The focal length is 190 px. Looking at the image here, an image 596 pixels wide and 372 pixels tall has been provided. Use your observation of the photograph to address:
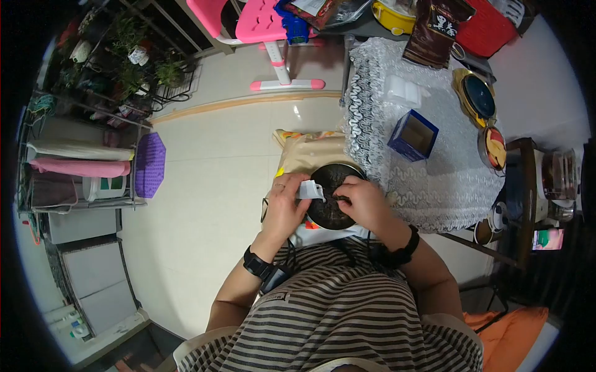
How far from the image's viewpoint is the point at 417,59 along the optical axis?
1.180 ft

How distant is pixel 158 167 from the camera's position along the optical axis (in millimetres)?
1089

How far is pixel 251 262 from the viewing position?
33.5 centimetres

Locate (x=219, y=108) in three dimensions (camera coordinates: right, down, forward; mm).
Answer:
(-499, -457, 968)

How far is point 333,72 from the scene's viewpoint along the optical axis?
0.901 metres

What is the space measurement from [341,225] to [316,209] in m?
0.074

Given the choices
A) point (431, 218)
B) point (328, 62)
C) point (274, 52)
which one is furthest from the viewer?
point (328, 62)

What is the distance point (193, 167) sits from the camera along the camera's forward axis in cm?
104.8

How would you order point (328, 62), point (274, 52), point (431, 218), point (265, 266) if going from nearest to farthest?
point (265, 266)
point (431, 218)
point (274, 52)
point (328, 62)

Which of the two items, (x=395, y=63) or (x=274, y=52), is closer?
(x=395, y=63)

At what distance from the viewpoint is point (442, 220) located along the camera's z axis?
380mm

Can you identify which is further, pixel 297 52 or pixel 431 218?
pixel 297 52

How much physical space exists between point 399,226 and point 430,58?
1.497 ft

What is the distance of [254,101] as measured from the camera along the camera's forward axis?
960 mm

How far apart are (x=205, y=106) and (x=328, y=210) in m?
0.999

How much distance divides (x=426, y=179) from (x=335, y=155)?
0.238m

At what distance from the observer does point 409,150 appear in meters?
0.357

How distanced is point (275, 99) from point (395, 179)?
82.0 cm

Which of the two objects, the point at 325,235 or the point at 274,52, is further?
the point at 274,52

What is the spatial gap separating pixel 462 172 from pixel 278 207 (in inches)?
18.80

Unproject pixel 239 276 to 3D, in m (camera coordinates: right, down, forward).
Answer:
(-0.133, 0.183, 0.343)

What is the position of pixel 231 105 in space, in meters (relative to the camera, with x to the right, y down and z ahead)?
(-0.416, -0.464, 0.960)

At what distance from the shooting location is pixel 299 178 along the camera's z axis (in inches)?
14.28
